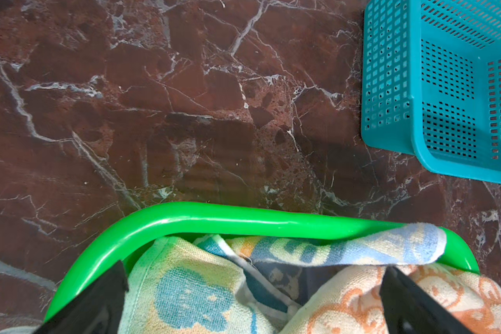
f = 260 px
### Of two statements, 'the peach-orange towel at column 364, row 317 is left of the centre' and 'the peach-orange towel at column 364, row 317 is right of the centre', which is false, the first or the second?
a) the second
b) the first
b

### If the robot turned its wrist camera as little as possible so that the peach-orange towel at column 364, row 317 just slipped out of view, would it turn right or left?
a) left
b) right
a

